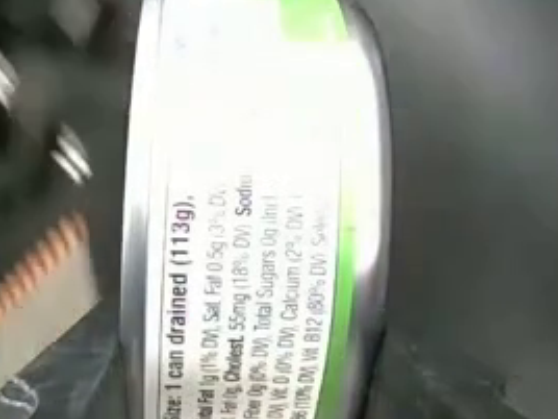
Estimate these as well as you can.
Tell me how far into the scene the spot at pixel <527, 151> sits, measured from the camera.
Looks like 30.4 cm.

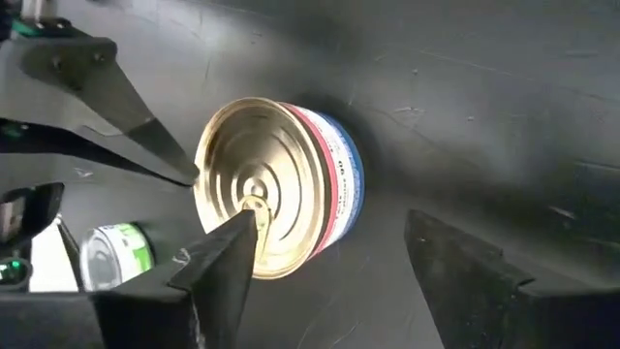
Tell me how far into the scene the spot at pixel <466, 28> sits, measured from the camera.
Looks like 13.2 cm.

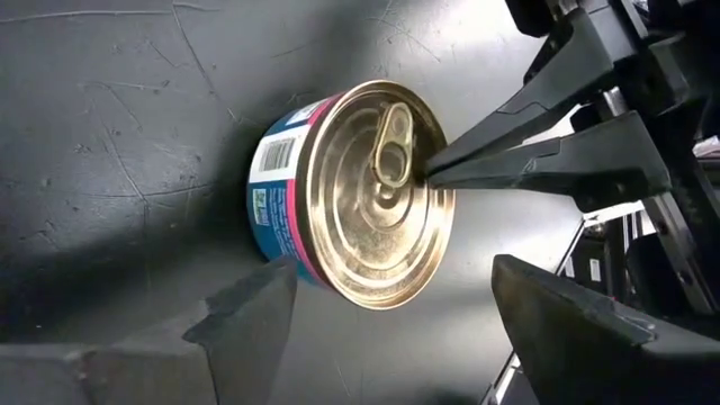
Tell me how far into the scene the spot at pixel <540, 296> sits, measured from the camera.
Looks like 8.1 cm.

